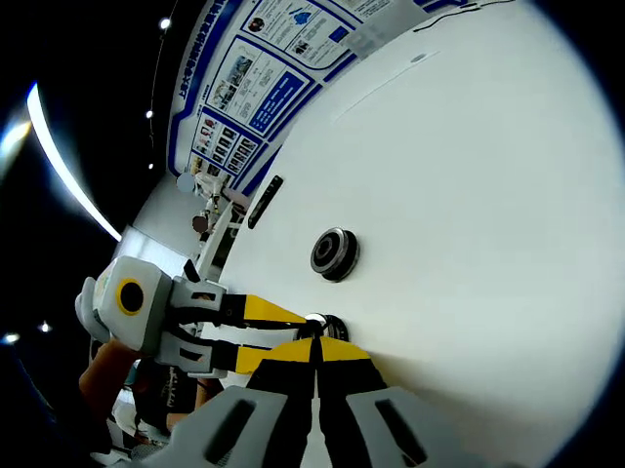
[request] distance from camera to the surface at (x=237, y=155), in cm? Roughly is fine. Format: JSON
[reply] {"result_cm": 273}
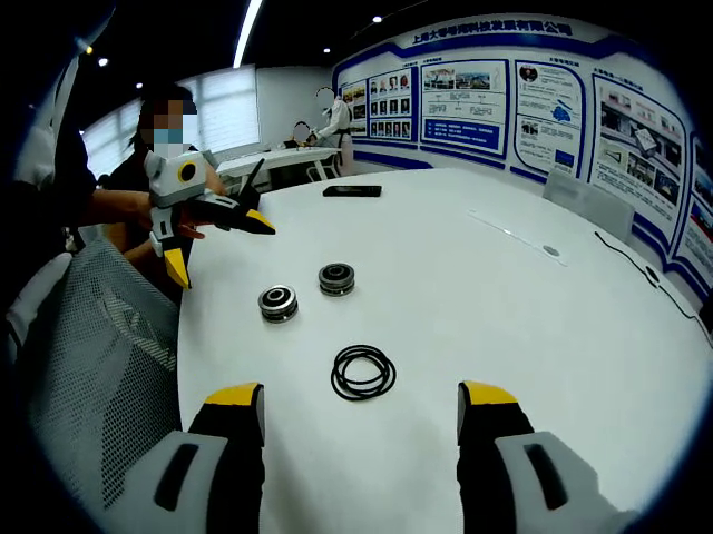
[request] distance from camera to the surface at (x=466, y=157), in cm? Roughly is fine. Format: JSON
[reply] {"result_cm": 200}
